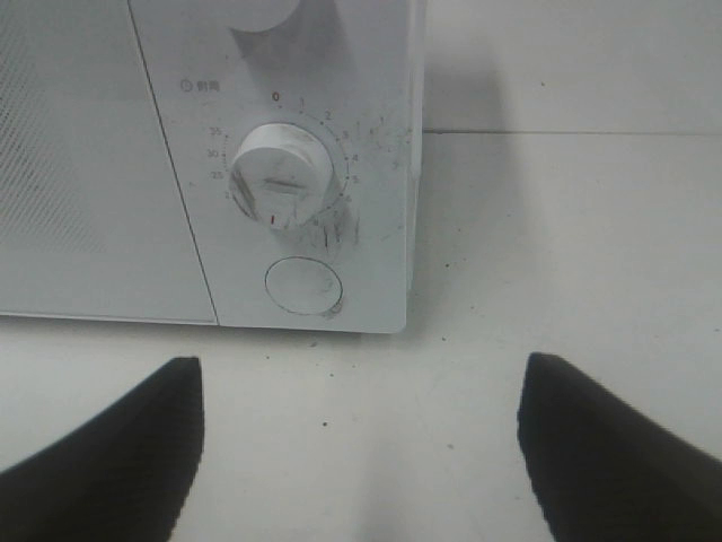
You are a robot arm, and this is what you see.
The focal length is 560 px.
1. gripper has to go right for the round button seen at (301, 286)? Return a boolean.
False
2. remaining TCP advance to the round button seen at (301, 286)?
134 millimeters.
